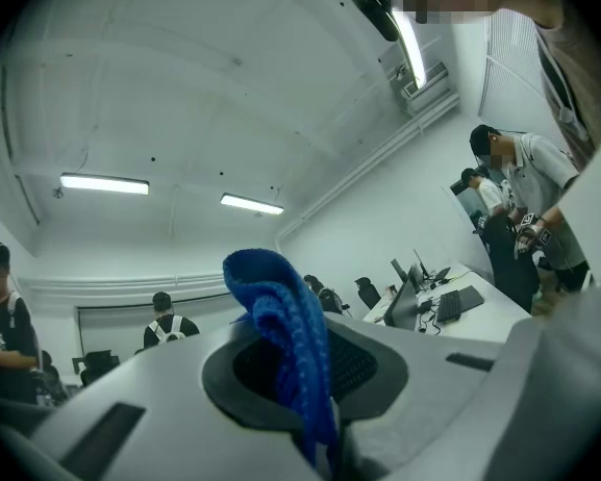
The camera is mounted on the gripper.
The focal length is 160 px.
Camera distance of point (311, 218), in m?
Answer:
3.73 metres
If you stretched a string from point (311, 218) straight to point (177, 249), how long would it be, in m?
Answer:
2.95 metres
Need depth of point (182, 210) from the camera. (in m)
Answer:
2.58 metres
is point (178, 196) closer than 1 metre to the camera
Reply YES or NO.
Answer:
NO
